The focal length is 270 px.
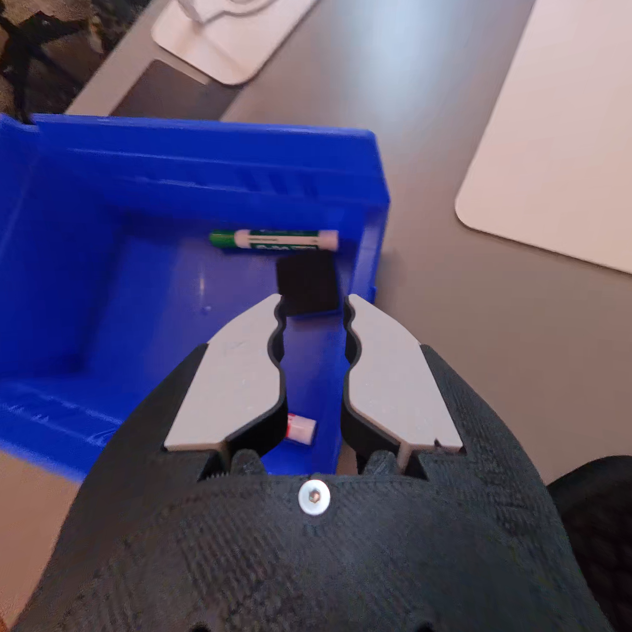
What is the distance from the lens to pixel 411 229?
9.13 inches

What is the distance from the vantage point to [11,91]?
4.547 ft

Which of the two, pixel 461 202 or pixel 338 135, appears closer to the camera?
pixel 338 135

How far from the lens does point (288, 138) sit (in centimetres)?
15.2

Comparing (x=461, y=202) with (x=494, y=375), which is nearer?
(x=494, y=375)

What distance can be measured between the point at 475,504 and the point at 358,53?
373 mm

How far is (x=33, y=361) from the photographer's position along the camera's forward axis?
24.1 centimetres

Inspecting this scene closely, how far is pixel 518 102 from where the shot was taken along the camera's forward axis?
0.23 meters

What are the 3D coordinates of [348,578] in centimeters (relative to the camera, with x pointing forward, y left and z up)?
(4.1, -0.5, -4.0)

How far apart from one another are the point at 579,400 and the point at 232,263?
29.9 centimetres

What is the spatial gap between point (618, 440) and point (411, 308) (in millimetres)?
163

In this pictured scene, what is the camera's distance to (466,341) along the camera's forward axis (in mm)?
210

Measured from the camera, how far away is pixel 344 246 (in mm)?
239

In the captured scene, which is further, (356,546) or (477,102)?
(477,102)

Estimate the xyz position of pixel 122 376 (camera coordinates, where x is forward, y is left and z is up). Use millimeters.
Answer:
(259, 189, -59)

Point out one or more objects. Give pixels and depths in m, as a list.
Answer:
- blue bin (102, 273): 0.282 m
- white whiteboard (554, 137): 0.220 m
- red marker (301, 432): 0.196 m
- green marker (273, 239): 0.233 m
- black square eraser (307, 287): 0.220 m

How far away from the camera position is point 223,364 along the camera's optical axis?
85 mm

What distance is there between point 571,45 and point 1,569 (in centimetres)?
70.4
